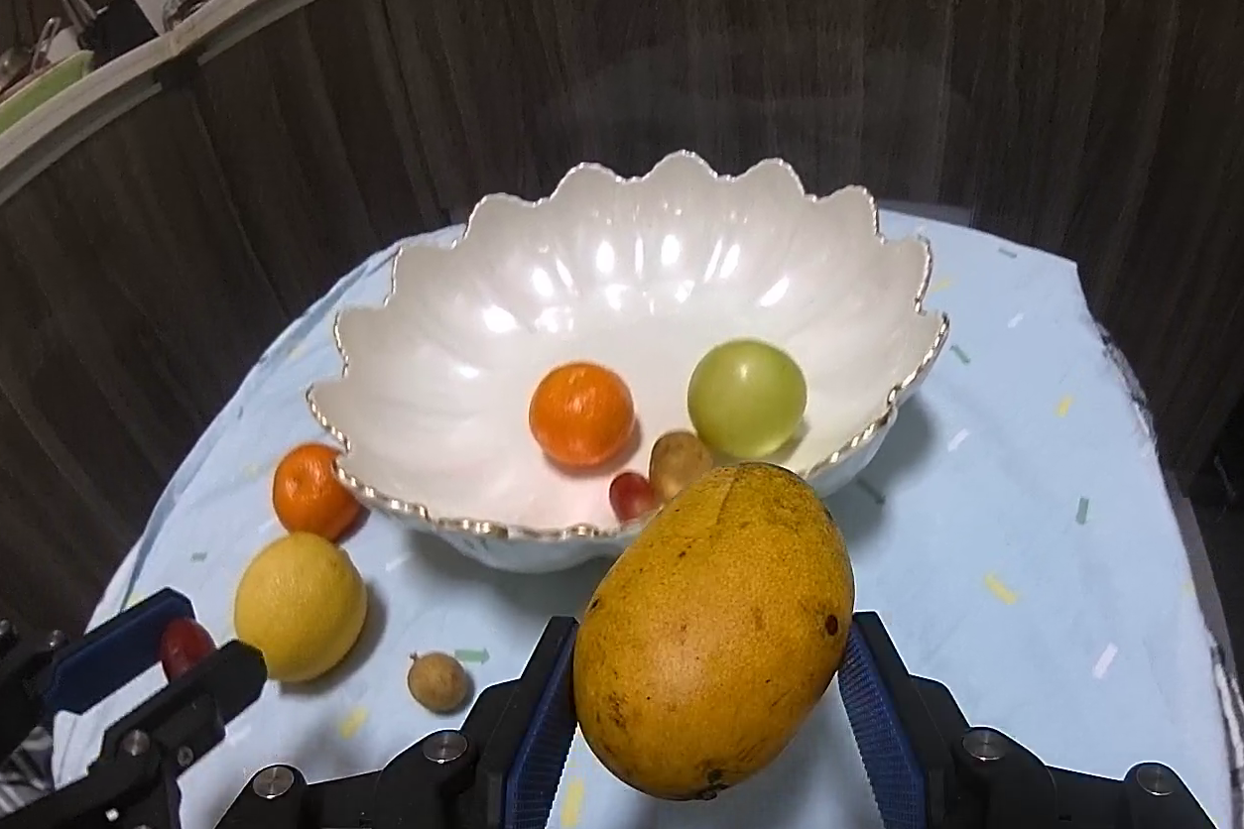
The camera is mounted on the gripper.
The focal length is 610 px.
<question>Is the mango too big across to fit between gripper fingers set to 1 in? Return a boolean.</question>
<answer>true</answer>
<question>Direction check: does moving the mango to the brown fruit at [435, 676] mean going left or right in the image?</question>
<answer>left</answer>
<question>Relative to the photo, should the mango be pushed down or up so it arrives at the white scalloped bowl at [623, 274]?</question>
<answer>up</answer>
